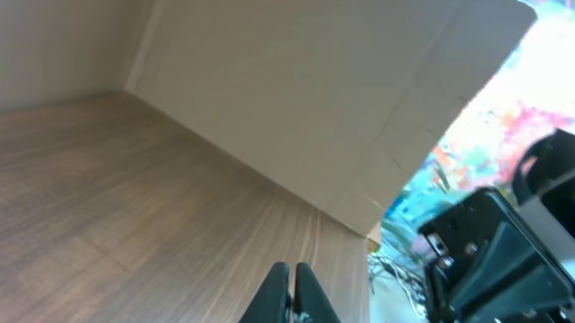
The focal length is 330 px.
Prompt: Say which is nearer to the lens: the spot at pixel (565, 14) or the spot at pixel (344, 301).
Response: The spot at pixel (344, 301)

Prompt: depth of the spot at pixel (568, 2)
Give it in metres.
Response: 1.831m

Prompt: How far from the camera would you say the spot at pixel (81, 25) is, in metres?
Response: 0.678m

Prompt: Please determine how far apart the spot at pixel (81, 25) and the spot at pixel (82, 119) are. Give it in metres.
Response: 0.192m

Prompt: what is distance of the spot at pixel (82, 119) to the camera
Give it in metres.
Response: 0.716m

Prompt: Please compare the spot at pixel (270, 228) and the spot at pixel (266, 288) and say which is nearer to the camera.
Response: The spot at pixel (266, 288)

